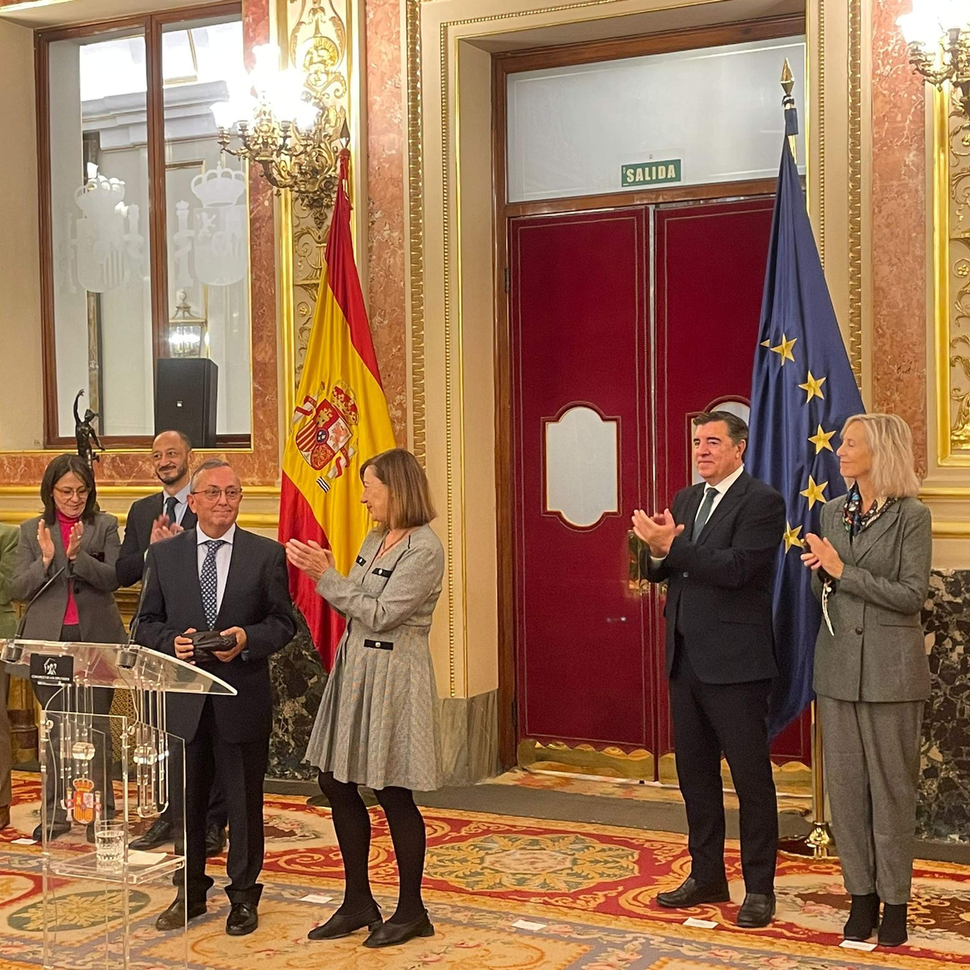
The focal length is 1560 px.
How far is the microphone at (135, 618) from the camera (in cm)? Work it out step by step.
Edge pixels: (148, 576), (123, 665)
True span across the view ≈ 25.7 cm
Span in pixels = √((148 − 123)² + (665 − 576)²) = 92 px
Depth = focal length × true span / span in pixels = 1560 × 25.7 / 92 = 435.8 cm
